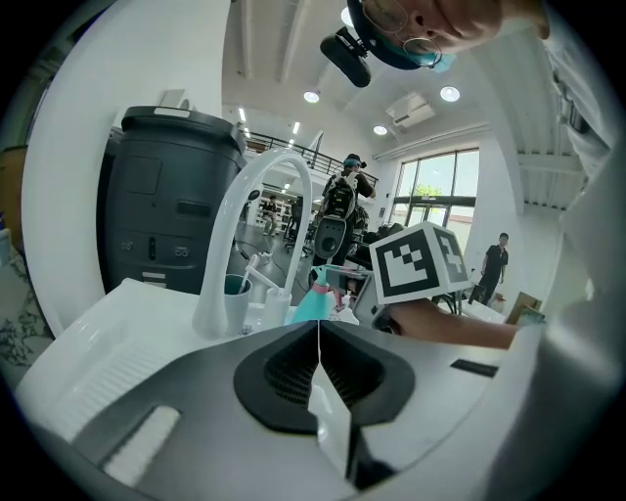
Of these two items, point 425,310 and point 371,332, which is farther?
point 425,310

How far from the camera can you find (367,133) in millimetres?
4907

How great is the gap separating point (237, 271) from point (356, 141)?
6359mm

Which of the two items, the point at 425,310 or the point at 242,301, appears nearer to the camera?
the point at 425,310

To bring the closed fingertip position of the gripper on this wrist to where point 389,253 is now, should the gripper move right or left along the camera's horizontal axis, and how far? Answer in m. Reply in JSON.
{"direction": "right", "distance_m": 0.064}

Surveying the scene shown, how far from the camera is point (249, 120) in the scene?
13.382 feet

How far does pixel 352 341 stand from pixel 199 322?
10.7 centimetres

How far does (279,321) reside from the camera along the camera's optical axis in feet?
1.01

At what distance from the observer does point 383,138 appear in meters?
5.04

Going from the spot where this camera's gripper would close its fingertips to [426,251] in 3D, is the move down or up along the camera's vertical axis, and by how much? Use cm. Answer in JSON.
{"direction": "up", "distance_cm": 5.1}

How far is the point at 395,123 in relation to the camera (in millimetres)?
3387

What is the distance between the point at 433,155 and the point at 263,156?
20.587 ft

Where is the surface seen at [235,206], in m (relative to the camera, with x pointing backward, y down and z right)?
(-0.091, -0.029, -0.053)

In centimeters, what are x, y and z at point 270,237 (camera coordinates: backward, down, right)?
(-382.9, -32.0, -117.3)

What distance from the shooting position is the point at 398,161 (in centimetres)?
485.4

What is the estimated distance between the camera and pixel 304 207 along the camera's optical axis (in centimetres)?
25.2

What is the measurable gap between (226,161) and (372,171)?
6.79 metres

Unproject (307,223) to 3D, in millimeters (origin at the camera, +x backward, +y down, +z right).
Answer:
(-270, -48, -13)

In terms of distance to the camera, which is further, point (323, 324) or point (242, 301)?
point (242, 301)

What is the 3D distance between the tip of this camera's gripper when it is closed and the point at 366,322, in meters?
0.06

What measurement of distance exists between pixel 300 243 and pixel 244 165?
540 mm

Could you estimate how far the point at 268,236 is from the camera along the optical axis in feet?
12.81

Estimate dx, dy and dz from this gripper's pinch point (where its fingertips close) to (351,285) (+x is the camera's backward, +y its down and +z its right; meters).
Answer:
(-0.078, -0.006, 0.041)

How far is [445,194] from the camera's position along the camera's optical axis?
353.0 cm

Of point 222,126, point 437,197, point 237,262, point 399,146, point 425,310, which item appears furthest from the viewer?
point 399,146

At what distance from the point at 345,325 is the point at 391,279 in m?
0.06

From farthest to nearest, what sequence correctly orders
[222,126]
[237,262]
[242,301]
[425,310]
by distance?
[237,262] > [222,126] > [242,301] > [425,310]
